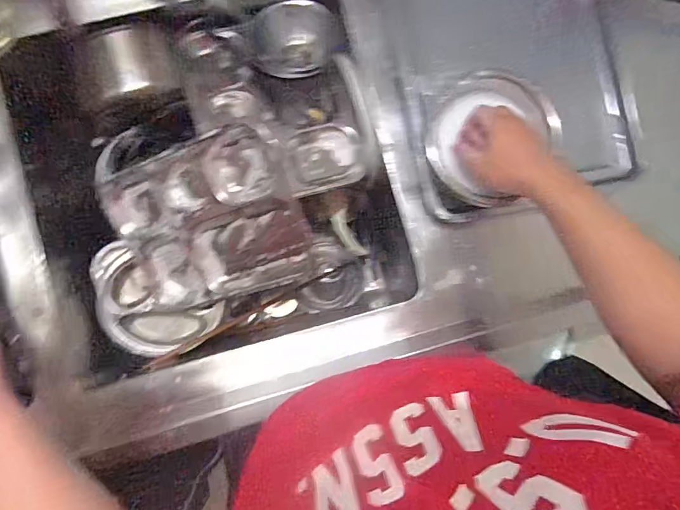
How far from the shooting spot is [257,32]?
0.712 m

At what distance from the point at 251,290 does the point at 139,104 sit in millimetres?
344

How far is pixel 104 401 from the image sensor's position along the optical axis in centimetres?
61.4

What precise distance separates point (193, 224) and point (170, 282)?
11.7 cm

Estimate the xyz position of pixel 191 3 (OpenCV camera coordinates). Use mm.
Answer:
(-214, -363, 659)

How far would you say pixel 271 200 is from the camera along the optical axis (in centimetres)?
65.0

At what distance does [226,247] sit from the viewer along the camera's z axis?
27.08 inches

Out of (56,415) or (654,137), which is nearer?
(56,415)

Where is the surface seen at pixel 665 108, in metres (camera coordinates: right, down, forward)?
(0.623, -0.280, 0.874)

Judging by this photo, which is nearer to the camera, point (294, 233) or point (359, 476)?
point (359, 476)

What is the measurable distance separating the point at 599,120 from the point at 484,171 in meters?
0.291

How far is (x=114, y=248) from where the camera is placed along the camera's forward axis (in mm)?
732

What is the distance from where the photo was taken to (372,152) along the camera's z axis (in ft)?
2.300

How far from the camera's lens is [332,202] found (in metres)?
0.796

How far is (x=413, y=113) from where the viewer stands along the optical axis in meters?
0.636

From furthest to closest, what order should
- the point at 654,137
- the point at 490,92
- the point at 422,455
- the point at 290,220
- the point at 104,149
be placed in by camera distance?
the point at 654,137, the point at 104,149, the point at 290,220, the point at 490,92, the point at 422,455

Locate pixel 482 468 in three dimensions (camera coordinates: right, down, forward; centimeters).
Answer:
(8.4, 12.6, 26.9)

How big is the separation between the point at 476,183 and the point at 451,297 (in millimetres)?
190

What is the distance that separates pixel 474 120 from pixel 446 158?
0.225 ft

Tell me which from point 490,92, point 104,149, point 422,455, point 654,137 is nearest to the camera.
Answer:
point 422,455

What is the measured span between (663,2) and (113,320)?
3.607 ft

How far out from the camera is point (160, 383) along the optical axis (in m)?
0.637
